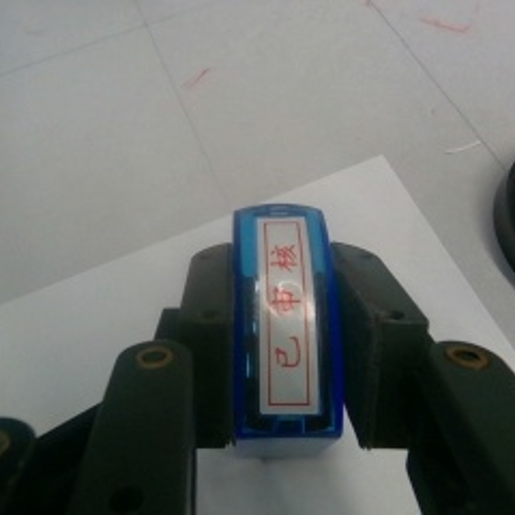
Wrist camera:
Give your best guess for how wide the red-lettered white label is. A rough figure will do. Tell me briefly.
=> Looks like 1 centimetre.
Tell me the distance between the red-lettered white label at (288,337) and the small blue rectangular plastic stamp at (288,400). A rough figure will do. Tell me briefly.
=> Around 1 centimetre, point to point.
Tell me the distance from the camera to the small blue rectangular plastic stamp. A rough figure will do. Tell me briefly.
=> It's about 8 centimetres away.
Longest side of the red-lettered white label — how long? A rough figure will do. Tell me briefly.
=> About 4 centimetres.
